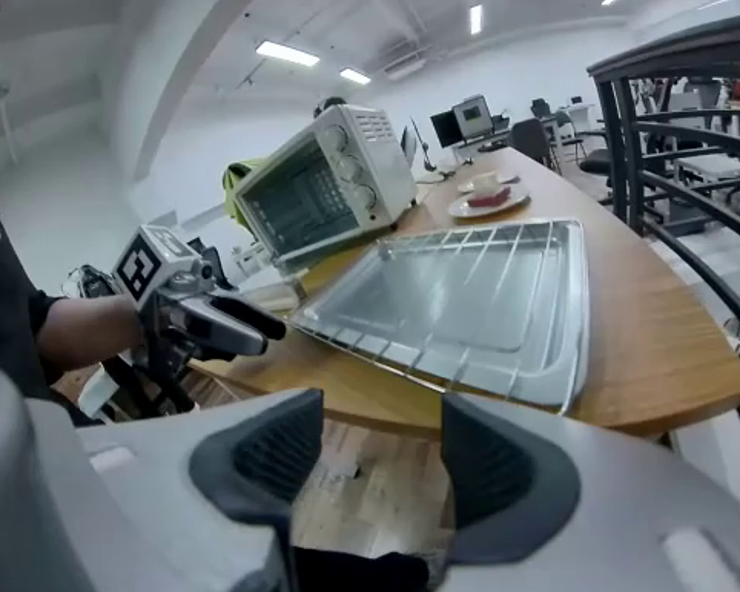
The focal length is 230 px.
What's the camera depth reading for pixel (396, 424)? 150 mm.
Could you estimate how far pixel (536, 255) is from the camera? 212 mm.
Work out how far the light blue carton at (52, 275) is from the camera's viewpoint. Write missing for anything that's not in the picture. missing
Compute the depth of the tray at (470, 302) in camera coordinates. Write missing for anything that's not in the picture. 211 mm.
